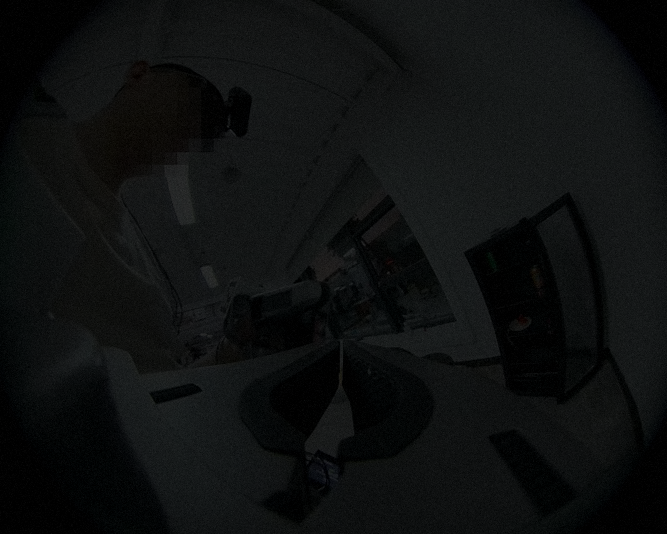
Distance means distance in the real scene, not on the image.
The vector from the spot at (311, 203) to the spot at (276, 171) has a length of 67 cm.
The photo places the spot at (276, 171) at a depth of 178 cm.
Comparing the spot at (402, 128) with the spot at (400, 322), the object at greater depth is the spot at (400, 322).
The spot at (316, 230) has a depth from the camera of 264 cm.
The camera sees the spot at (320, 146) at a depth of 172 cm.
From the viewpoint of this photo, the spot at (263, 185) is 186 cm away.
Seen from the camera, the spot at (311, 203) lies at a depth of 224 cm.
